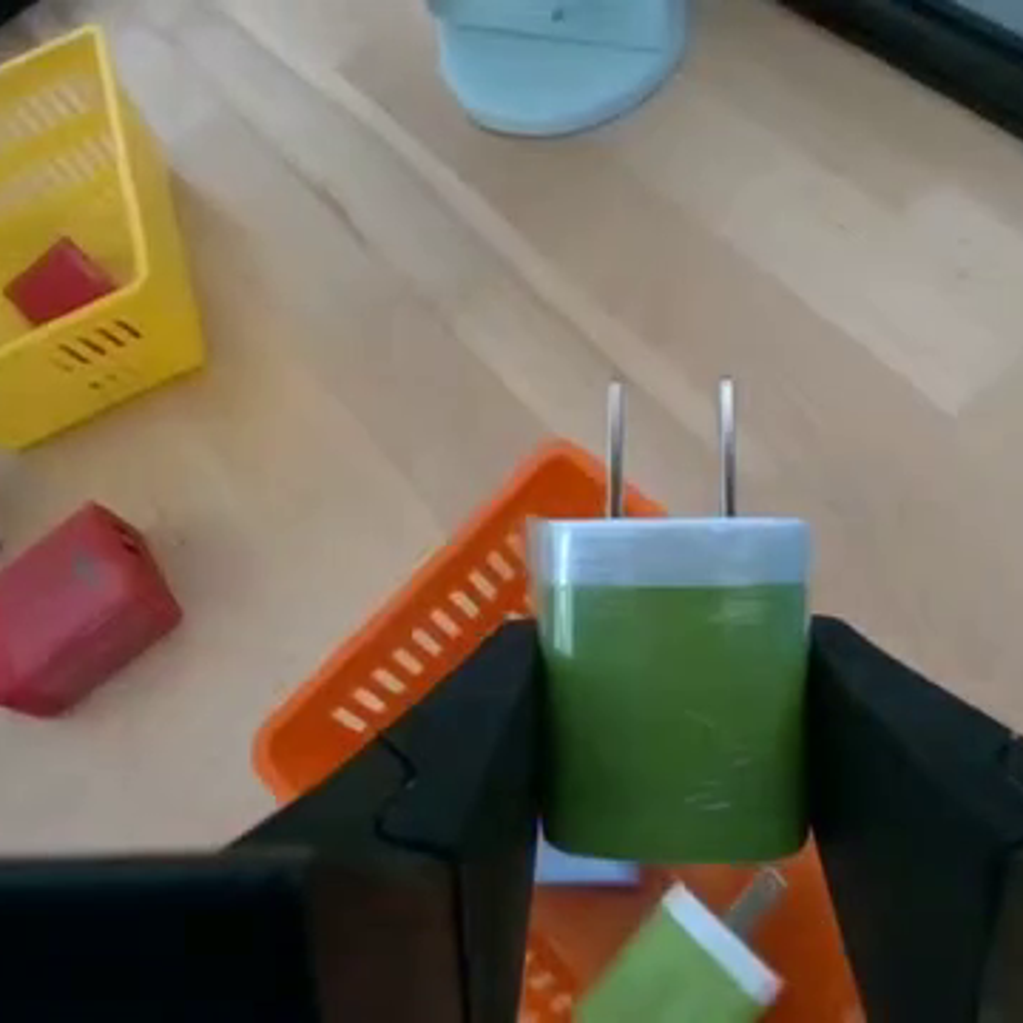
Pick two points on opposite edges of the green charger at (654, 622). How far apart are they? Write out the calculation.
Physical span ≈ 2.6 cm
Endpoints: (541, 622), (805, 622)
Span in the image = 805 - 541 = 264 px
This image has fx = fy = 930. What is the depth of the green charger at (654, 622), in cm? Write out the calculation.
Distance = focal length * physical span / span in the image = 930 * 2.6 / 264 = 9.2 cm
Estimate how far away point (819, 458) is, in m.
0.286
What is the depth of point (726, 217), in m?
0.333
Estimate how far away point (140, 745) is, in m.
0.292
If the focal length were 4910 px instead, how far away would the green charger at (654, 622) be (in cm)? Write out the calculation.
Distance = focal length * physical span / span in the image = 4910 * 2.6 / 264 = 48.4 cm
